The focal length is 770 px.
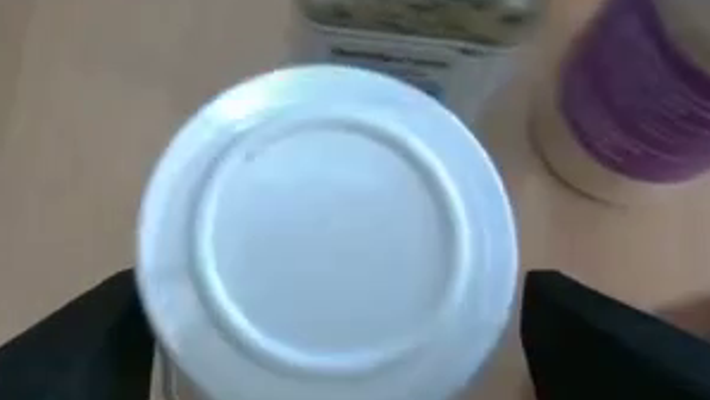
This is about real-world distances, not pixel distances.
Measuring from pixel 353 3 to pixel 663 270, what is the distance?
122 millimetres

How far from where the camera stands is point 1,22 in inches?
9.93

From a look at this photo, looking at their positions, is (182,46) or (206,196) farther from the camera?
(182,46)

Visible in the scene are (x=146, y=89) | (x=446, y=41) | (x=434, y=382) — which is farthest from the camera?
(x=146, y=89)

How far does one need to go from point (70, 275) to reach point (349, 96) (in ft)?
0.412

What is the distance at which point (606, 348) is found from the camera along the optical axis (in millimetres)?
87

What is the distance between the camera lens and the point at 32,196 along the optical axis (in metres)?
0.194

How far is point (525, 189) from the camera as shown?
0.691ft

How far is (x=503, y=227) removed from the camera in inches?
3.53

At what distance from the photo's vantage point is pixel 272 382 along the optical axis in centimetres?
8.1

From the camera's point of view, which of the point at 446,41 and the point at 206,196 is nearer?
the point at 206,196

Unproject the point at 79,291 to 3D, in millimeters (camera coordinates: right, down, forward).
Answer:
(-70, 23, 189)

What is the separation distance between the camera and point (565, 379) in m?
0.096

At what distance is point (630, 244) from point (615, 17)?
0.068m

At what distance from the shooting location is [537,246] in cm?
20.7

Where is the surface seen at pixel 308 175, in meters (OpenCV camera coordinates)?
(-0.006, -0.003, 0.089)

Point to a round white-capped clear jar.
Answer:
(329, 255)

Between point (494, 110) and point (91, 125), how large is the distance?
11.0cm
